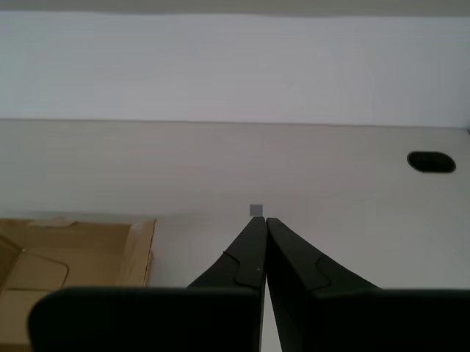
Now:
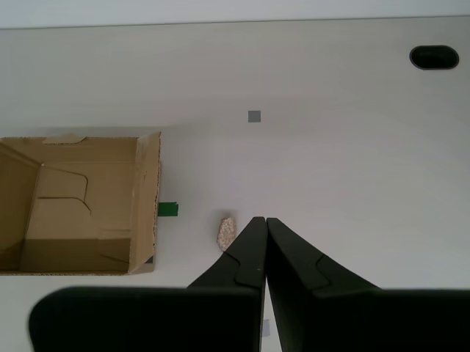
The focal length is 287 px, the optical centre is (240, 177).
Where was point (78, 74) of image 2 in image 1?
[85, 161]
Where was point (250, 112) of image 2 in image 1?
[251, 206]
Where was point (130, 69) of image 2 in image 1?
[136, 159]
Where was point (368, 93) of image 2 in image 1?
[371, 192]
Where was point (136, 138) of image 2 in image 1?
[130, 226]
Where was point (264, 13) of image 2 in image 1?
[268, 117]
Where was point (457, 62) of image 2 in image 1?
[455, 167]
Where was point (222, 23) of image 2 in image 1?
[228, 124]
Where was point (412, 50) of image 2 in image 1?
[408, 154]
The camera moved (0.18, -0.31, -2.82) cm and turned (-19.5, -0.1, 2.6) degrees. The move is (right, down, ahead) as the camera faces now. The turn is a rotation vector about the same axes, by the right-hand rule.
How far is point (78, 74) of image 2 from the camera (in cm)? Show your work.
In image 1: (85, 161)
Lens distortion: small
Corrected for the turn = (85, 161) rotated by (19.5, 0.1, -2.6) degrees = (71, 65)
Disparity in y = 65 - 74 = -9 px, too small to triangulate
Depth ≈ 59.5 cm
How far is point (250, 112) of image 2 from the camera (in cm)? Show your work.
In image 1: (251, 206)
Lens distortion: small
Corrected for the turn = (251, 206) rotated by (19.5, 0.1, -2.6) degrees = (251, 106)
Disparity in y = 106 - 112 = -6 px, too small to triangulate
Depth ≈ 56.2 cm
